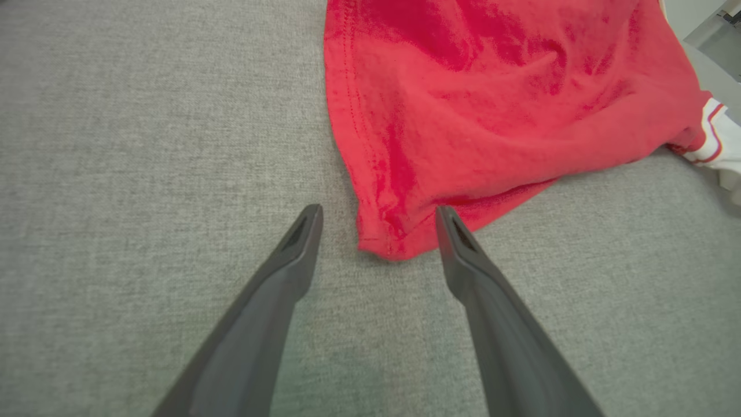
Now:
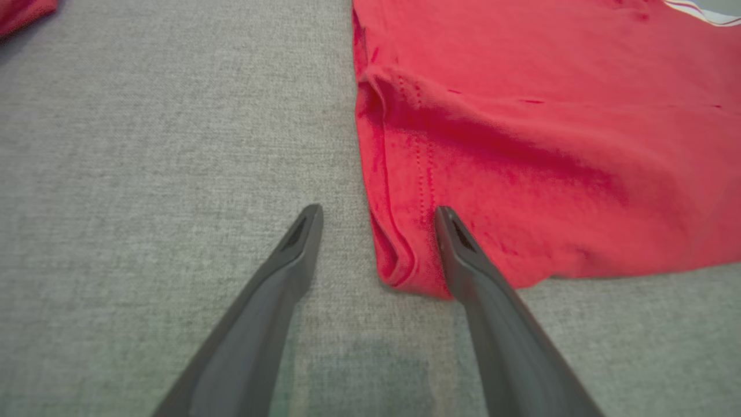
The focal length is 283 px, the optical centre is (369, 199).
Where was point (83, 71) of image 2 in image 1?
[69, 17]
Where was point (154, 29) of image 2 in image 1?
out of view
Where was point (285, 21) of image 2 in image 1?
out of view
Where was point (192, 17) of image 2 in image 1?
out of view
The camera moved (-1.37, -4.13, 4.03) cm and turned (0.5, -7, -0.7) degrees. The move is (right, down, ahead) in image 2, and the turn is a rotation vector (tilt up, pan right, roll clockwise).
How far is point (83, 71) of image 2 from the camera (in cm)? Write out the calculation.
In image 1: (69, 17)
Lens distortion: too large to triangulate
Depth ≈ 11.9 cm
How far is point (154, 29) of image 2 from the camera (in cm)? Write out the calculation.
In image 1: out of view, so can't triangulate
Depth ≈ 13.7 cm
